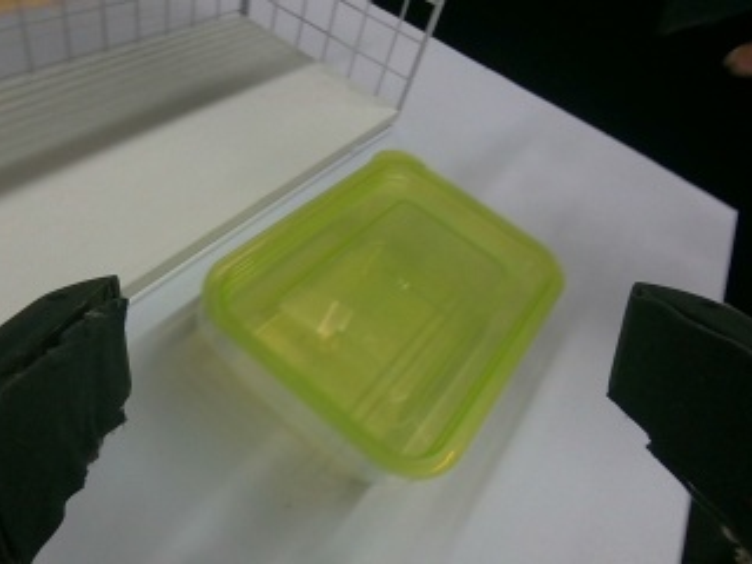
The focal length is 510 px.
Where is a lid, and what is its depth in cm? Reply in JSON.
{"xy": [386, 297], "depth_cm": 26.8}
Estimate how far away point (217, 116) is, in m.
0.314
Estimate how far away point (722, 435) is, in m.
0.068
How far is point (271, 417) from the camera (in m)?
0.215
